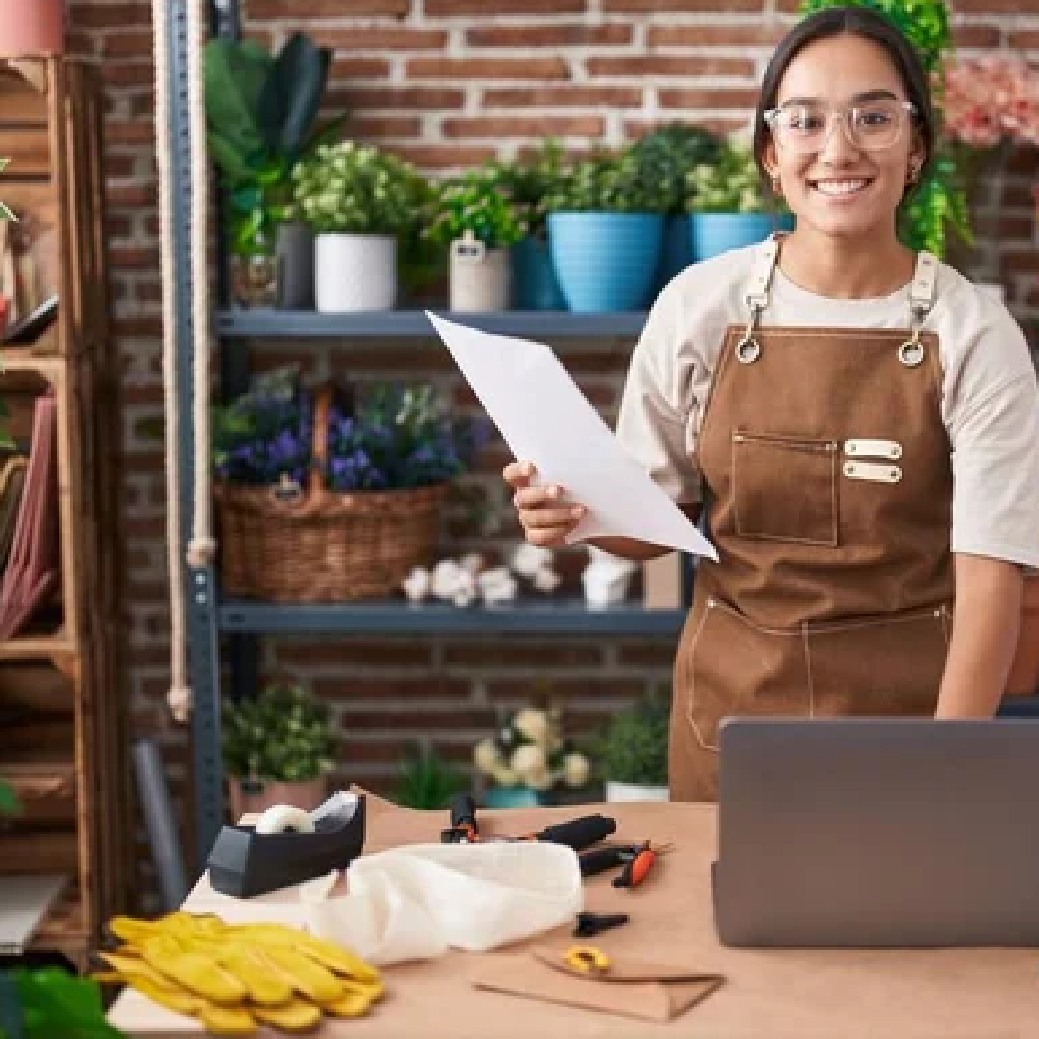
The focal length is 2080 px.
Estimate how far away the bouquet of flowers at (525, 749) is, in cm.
386.9
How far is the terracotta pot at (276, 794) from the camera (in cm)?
378.3
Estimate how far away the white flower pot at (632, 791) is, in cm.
371.7
